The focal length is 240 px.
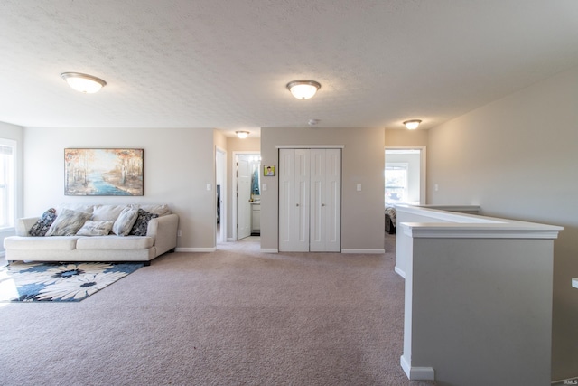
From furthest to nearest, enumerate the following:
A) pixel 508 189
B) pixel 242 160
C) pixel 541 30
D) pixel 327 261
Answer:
pixel 242 160, pixel 327 261, pixel 508 189, pixel 541 30

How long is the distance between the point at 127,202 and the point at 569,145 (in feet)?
20.2

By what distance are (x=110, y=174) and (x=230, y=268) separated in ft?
9.82

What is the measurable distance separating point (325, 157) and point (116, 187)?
3955mm

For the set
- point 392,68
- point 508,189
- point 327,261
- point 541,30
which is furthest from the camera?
point 327,261

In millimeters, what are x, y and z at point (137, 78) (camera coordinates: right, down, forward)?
(-1544, -1171, 2500)

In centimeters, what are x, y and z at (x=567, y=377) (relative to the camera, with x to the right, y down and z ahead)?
(251, 166, 221)

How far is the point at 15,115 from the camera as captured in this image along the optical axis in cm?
382

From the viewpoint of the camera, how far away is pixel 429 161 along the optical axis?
4.79 m

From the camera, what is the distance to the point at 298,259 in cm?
413

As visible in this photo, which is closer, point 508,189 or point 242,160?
point 508,189

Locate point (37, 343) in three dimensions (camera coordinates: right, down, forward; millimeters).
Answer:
(-1964, 1178, 1912)

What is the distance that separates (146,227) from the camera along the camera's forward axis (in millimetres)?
4078

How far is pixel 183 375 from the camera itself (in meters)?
1.59

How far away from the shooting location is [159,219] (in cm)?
406

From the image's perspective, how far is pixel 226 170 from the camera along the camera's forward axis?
541cm

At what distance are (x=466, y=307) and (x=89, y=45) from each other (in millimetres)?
3336

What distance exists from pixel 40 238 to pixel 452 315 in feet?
17.5

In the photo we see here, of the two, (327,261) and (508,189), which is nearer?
(508,189)

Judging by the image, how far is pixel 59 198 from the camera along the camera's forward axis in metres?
4.59

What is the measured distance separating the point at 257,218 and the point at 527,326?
17.6 ft

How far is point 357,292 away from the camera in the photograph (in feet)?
9.41
